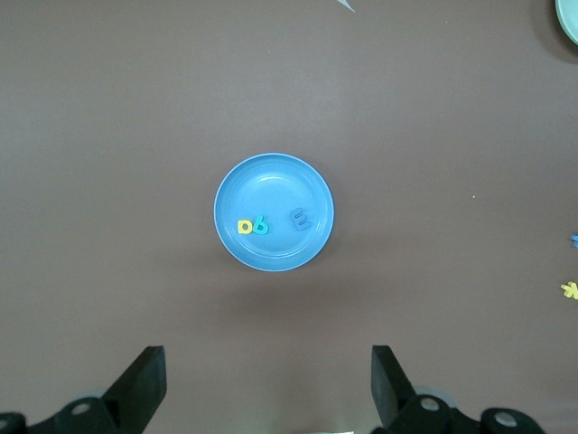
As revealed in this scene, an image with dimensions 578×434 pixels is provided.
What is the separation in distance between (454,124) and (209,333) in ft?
1.837

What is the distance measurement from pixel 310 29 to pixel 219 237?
1.218 ft

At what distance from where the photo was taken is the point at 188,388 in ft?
2.146

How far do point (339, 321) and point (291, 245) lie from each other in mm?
168

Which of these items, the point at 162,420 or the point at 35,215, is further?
the point at 162,420

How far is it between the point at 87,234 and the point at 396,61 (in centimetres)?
59.7

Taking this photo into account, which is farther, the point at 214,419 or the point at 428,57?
the point at 214,419

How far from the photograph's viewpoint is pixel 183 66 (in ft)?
1.840

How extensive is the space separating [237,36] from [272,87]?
0.095 metres

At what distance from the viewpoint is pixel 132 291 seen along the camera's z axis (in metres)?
0.622

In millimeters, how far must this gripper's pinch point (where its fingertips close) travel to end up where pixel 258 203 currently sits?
440

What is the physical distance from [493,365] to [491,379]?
0.092 ft

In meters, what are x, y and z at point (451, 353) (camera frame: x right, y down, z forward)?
(0.297, 0.247, 0.647)

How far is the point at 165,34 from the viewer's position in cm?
55.3

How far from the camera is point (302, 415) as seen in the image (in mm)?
665

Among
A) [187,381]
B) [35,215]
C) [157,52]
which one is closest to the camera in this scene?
[157,52]

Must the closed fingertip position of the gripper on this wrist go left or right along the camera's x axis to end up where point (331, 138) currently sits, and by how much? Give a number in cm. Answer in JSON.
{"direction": "right", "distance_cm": 7.7}

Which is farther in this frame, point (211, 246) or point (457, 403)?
point (457, 403)

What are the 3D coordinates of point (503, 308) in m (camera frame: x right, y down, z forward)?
(0.387, 0.160, 0.634)

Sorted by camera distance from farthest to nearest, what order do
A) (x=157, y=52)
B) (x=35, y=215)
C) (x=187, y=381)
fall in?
(x=187, y=381) → (x=35, y=215) → (x=157, y=52)

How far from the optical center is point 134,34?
552 millimetres

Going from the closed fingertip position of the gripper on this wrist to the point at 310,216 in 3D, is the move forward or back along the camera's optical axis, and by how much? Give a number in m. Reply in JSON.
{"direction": "forward", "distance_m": 0.430}

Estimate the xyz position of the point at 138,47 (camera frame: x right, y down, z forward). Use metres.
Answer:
(-0.245, -0.277, 0.555)

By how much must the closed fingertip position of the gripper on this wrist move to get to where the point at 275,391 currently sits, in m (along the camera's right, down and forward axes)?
(-0.021, 0.258, 0.492)

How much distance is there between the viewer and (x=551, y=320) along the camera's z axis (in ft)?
2.096

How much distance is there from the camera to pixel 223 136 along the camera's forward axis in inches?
22.81

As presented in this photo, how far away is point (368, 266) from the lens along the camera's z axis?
618 millimetres
